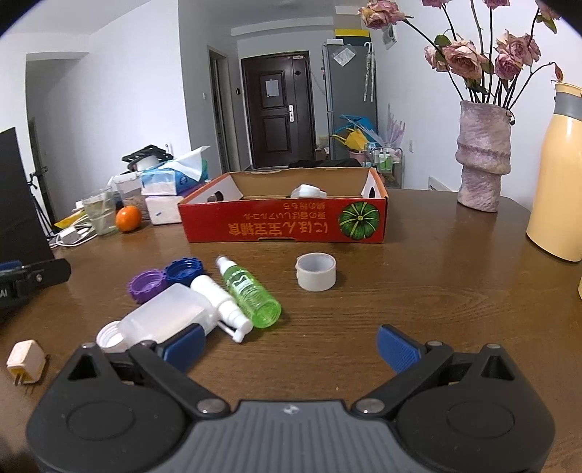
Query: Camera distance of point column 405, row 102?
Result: Around 162.6 centimetres
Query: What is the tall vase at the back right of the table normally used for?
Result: Holding flowers
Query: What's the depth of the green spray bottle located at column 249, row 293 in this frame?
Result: Around 26.2 centimetres
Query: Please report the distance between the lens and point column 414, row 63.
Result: Around 126.6 centimetres
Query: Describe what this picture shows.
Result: A brown table in a white-walled room holds a red open box, bottles, rolls of tape and a vase of pink flowers, with dark gripper fingers with blue tips in the foreground.
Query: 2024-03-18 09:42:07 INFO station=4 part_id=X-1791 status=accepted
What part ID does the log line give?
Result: The part ID is X-1791.
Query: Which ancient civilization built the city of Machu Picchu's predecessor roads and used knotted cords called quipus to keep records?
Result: The Inca used quipus to keep records.
